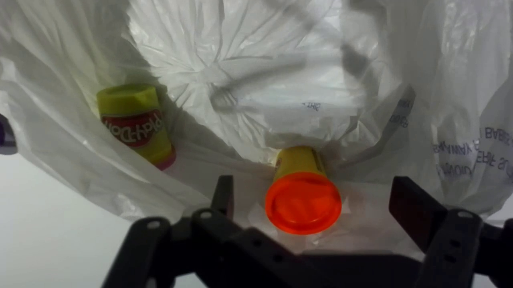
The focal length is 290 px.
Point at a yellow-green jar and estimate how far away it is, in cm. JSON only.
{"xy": [130, 115], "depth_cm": 18.9}
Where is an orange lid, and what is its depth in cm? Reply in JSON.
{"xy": [303, 204], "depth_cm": 19.9}
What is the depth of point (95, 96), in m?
0.215
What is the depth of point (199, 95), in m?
0.213
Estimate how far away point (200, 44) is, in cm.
19.4
